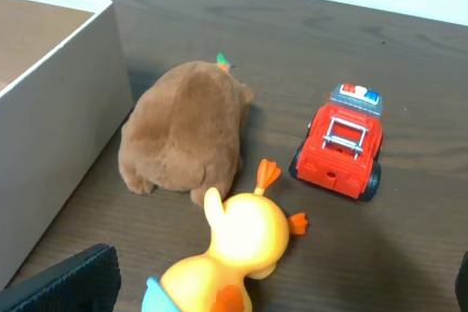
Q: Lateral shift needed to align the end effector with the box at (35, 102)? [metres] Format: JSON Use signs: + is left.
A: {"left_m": 0.144}
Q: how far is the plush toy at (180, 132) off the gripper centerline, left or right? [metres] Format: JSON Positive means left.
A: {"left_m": 0.067}
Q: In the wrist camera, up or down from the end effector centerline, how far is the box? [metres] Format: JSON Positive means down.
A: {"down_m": -0.011}
